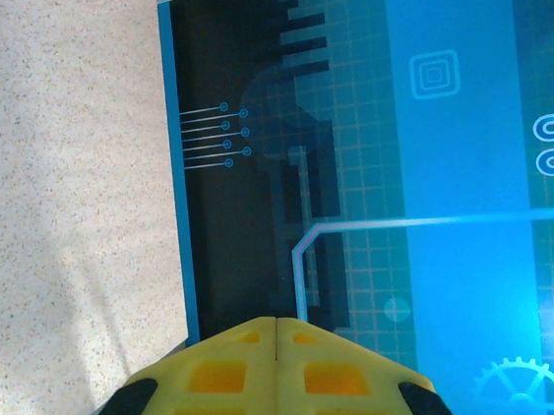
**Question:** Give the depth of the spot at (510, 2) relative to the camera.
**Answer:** about 608 millimetres

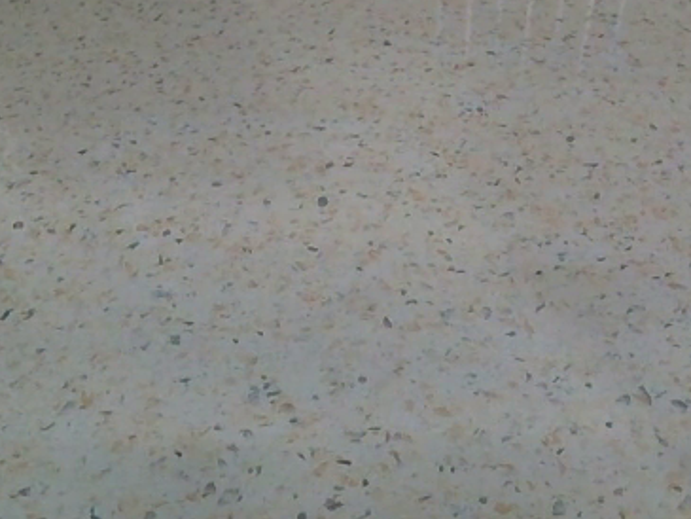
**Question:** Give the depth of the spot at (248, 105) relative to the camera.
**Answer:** about 296 millimetres

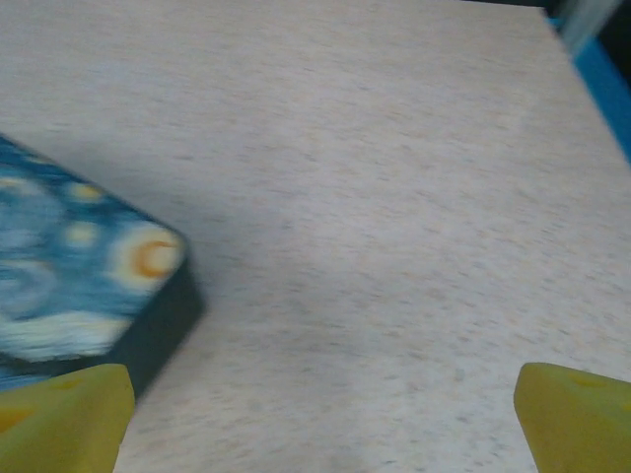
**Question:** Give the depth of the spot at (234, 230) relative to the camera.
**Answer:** about 279 millimetres

